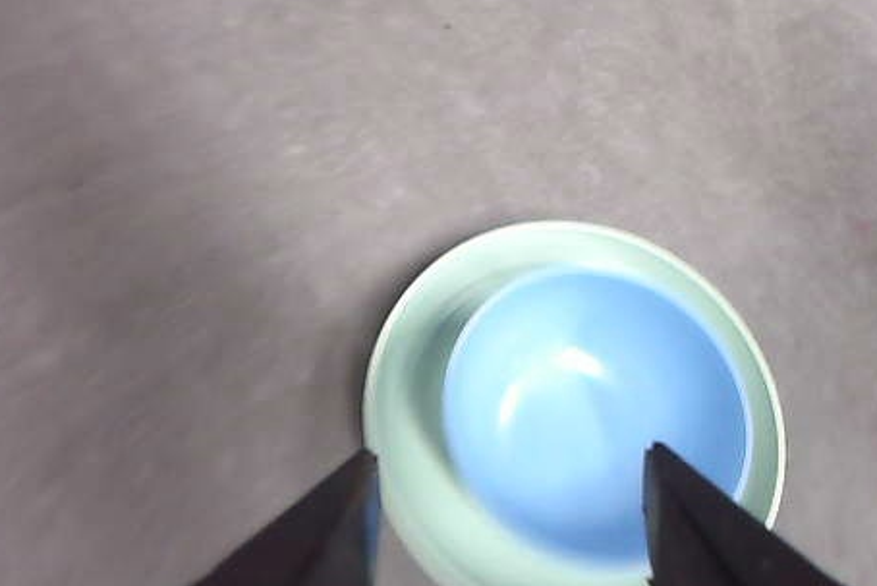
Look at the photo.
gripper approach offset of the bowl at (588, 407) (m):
0.275
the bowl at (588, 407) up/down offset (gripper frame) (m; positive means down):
0.147
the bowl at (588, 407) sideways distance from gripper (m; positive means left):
-0.035
